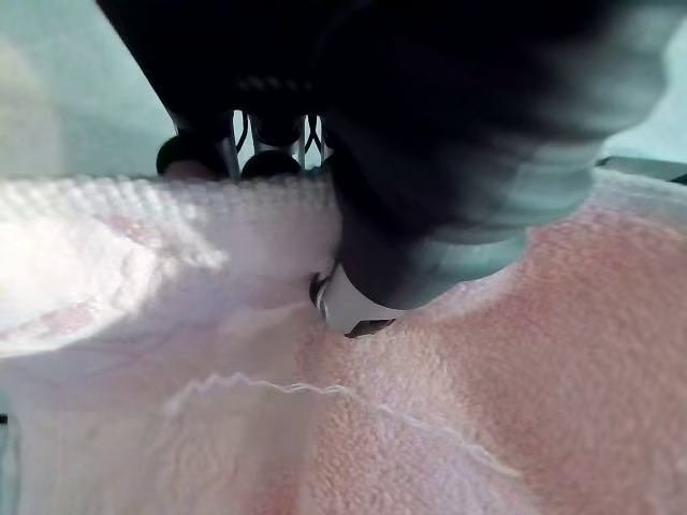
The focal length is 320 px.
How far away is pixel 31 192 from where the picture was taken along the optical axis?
0.091 m

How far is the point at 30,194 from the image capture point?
9.1 centimetres

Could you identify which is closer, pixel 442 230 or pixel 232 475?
pixel 442 230

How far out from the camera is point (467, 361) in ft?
0.464

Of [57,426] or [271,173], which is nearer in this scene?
[271,173]

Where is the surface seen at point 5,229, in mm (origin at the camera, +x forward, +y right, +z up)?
(94, -103, 11)

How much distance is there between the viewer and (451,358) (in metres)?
0.143

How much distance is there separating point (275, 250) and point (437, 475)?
108mm

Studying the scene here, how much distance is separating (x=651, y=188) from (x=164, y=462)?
219mm

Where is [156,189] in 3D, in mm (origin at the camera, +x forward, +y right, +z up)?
(93, -56, 22)

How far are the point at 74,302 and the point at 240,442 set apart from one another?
84 mm

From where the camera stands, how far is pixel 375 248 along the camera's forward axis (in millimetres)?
76

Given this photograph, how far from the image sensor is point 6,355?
12.4cm

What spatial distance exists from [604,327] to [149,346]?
18.9 cm

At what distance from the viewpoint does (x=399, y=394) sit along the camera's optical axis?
5.40 inches

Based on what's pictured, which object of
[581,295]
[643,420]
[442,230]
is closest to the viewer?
[442,230]

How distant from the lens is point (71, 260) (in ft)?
0.350

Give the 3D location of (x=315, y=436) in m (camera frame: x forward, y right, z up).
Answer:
(0.134, -0.015, -0.071)

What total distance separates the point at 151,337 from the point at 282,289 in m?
0.062

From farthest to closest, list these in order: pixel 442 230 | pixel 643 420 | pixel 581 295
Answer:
pixel 581 295
pixel 643 420
pixel 442 230

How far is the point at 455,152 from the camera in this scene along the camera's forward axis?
0.052m

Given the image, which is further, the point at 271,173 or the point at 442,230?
the point at 271,173

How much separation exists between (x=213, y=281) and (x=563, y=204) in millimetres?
111
